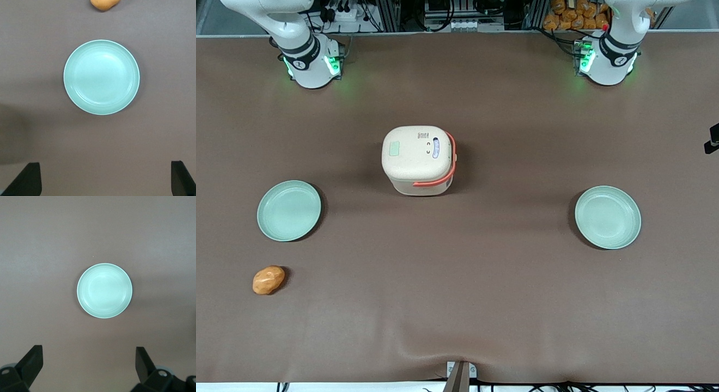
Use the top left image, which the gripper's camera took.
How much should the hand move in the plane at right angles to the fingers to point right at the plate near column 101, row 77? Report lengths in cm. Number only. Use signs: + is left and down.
(4.8, -1.4)
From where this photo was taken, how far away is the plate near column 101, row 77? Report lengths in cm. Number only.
59.3
